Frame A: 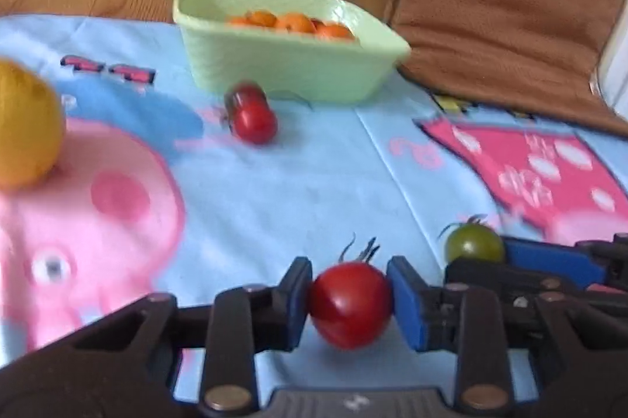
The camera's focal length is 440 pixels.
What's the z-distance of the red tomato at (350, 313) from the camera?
Roughly 13.0 cm
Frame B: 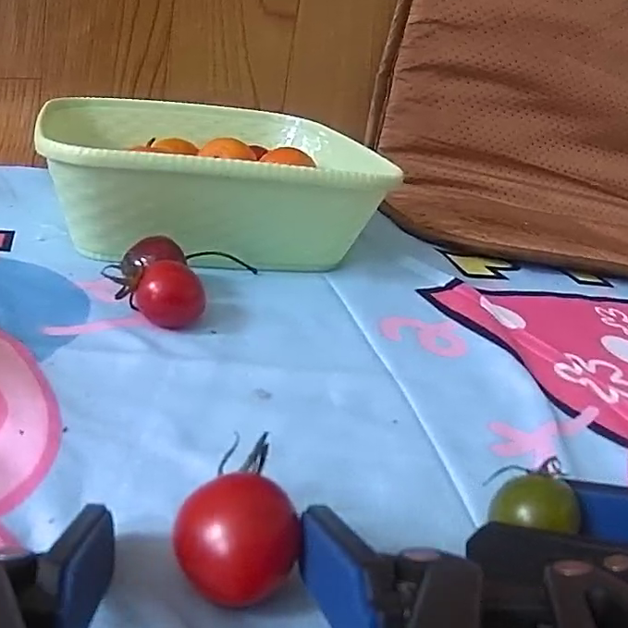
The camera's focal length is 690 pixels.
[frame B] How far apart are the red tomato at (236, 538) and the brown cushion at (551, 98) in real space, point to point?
Roughly 50.1 cm
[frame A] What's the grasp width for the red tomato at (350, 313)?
Roughly 2.8 cm
